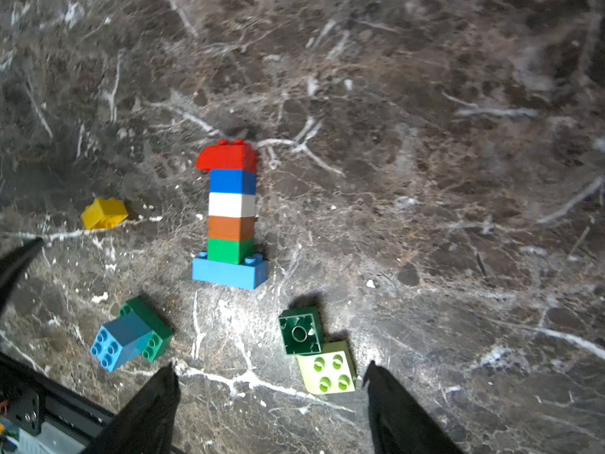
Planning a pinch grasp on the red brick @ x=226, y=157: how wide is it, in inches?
0.9 in
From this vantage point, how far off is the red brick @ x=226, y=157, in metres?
0.234 m
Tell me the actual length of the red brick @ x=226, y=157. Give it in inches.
2.1 in
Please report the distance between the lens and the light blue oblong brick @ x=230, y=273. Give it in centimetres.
24.0 cm
